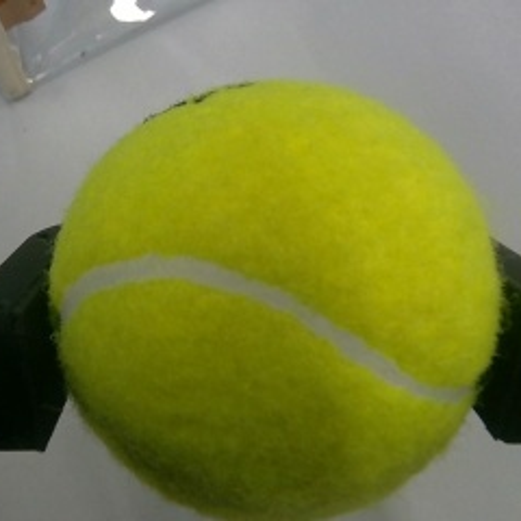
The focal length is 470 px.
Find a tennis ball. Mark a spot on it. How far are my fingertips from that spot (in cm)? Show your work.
Where the fingertips would meet: at (255, 296), depth ≈ 11.2 cm
Tennis ball: at (274, 281), depth ≈ 5.5 cm
Ahead = object depth - fingertip depth = 5.5 - 11.2 = -5.7 cm
Right of the fingertips ≈ -0.2 cm
Down from the fingertips ≈ -0.6 cm
Distance = sqrt(ahead^2 + right^2 + down^2) = sqrt((-5.7)^2 + (-0.2)^2 + (-0.6)^2) = 5.7 cm
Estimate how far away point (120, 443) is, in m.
0.065
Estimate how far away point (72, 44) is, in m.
0.194
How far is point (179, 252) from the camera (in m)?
0.057
